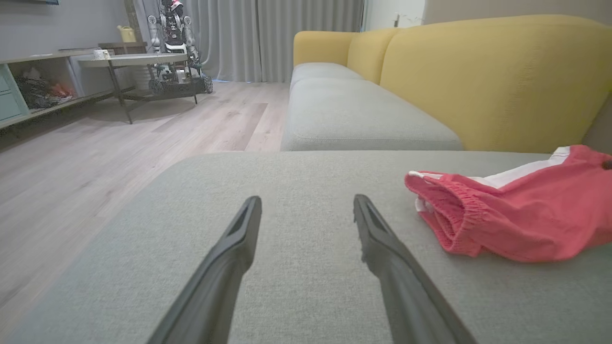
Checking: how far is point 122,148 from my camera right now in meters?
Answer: 1.413 metres
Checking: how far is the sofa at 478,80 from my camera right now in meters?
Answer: 0.696 metres
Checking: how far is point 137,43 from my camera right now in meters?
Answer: 2.430 metres
